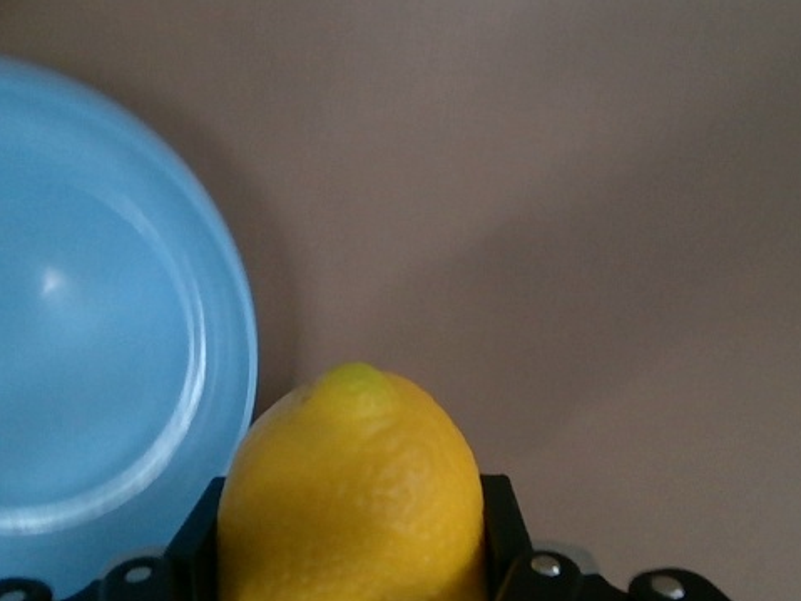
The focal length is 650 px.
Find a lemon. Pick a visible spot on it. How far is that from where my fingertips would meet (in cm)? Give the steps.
Where the fingertips would meet: pixel (359, 502), depth ≈ 16.4 cm
Lemon: pixel (352, 506), depth ≈ 11.4 cm
Ahead = object depth - fingertip depth = 11.4 - 16.4 = -5.0 cm
Right of the fingertips ≈ 0.2 cm
Down from the fingertips ≈ -1.8 cm
Straight-line distance = sqrt(ahead^2 + right^2 + down^2) = sqrt((-5.0)^2 + 0.2^2 + (-1.8)^2) = 5.3 cm
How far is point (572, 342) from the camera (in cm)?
26.0
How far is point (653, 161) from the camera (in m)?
0.252
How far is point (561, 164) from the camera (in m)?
0.249
